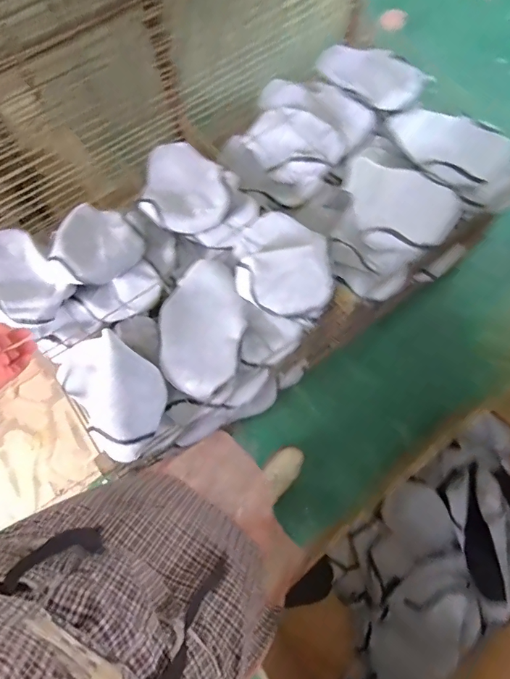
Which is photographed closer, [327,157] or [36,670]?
[36,670]

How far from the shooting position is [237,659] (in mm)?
547

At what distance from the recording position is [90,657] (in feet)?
0.956

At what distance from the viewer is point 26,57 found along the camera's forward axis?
31.36 inches

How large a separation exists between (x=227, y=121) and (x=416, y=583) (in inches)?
51.12

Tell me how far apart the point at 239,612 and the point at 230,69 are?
3.774 ft

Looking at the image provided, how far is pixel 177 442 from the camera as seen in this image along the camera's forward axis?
0.936 meters

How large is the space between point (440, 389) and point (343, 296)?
1.701 ft

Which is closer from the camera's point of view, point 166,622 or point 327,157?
point 166,622

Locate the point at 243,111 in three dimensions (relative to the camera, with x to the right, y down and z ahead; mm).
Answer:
(-34, -641, 1177)

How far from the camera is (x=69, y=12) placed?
76.1cm

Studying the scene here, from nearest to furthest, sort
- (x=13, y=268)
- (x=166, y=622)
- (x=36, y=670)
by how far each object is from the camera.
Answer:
(x=36, y=670) → (x=166, y=622) → (x=13, y=268)

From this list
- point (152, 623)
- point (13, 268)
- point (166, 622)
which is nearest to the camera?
point (152, 623)

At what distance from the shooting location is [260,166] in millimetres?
1003

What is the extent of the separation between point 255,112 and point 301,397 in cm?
85.0

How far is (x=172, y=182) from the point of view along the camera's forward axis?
3.453ft

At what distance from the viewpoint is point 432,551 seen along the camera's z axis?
1.032 metres

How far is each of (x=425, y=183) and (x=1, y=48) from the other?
34.14 inches

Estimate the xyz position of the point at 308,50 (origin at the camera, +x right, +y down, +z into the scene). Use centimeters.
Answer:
(14.6, -78.3, 113.2)

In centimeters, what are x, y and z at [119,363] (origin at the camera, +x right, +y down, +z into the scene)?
(-25.7, 4.6, 79.1)

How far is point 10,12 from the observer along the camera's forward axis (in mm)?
725

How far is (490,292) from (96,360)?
42.96 inches

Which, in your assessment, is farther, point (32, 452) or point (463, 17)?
point (463, 17)
